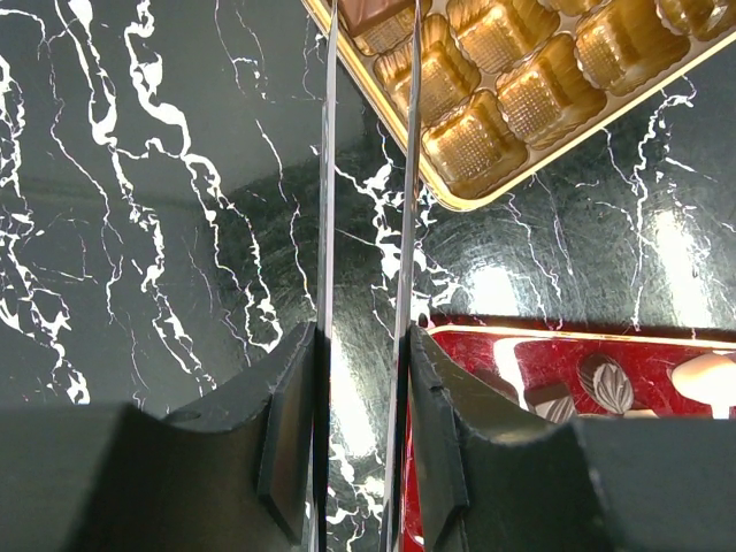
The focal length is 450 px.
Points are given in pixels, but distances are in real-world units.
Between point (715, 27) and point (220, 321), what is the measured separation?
1.069 ft

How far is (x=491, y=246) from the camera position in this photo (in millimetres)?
275

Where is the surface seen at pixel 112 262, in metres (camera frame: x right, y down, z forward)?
(-0.175, -0.012, 0.303)

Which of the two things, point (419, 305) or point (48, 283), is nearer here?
point (419, 305)

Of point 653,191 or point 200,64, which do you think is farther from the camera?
point 200,64

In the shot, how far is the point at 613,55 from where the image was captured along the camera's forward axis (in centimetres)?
24.9

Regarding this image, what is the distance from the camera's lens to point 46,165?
30.0 centimetres

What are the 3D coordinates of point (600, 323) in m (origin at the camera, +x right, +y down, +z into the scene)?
(0.142, 0.027, 0.273)

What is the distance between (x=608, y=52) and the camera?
0.817 feet

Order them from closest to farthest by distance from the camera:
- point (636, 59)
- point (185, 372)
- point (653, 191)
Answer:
point (636, 59) → point (653, 191) → point (185, 372)

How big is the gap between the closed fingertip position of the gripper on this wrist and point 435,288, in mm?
140

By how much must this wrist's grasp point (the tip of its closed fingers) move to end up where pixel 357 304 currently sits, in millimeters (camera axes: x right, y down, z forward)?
(-6, -4, 139)

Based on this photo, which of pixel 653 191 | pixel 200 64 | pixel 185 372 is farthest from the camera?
pixel 185 372

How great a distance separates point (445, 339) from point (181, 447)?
0.25m

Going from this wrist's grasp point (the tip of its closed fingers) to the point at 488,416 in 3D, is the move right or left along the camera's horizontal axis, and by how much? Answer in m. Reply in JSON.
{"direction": "right", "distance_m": 0.022}

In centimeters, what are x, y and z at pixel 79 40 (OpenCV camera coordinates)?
(-18.8, -15.6, 28.8)

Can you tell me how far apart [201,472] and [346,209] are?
0.795ft

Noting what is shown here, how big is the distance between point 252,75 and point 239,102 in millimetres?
19

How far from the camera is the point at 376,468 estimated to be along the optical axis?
29.9 cm

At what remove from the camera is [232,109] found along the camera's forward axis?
282 mm

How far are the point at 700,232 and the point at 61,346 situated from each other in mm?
423

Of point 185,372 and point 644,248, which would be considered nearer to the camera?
point 644,248

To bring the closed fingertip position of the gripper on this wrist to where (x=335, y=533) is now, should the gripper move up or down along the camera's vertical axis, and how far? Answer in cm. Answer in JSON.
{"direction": "down", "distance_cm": 15.6}

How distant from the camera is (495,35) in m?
0.25

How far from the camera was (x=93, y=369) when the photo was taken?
0.31 m

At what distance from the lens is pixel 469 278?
27.8 cm

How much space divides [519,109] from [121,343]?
0.30 metres
